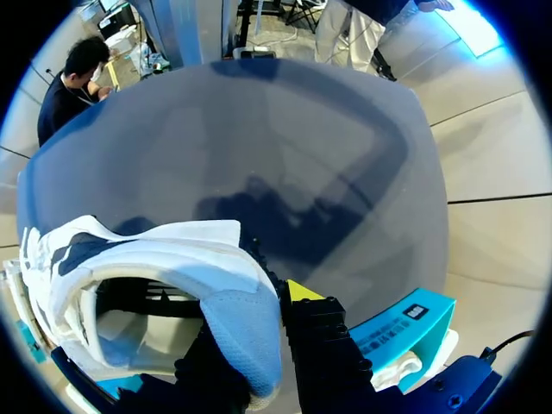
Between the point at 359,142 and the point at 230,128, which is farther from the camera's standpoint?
the point at 359,142

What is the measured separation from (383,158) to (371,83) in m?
0.243

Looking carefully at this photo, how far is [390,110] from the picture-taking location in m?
0.373

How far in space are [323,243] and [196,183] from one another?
24.0 cm

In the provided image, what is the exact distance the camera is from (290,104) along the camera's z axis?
1.027 ft

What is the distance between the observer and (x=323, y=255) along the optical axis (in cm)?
31.2

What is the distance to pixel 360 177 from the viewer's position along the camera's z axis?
33.6cm

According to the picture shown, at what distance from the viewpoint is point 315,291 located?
30.5 centimetres

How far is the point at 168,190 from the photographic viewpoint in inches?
10.42

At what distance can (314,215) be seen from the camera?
0.312 metres

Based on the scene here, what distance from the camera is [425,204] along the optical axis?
38.4 cm

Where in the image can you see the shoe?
(165, 260)

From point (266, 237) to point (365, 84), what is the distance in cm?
47.0

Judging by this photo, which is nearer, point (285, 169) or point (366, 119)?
point (285, 169)

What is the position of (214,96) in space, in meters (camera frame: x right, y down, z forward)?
(-0.115, -0.219, 0.285)

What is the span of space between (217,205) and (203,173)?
58 mm

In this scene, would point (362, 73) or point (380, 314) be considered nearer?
point (380, 314)

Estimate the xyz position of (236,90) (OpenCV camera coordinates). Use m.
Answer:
(-0.073, -0.236, 0.294)
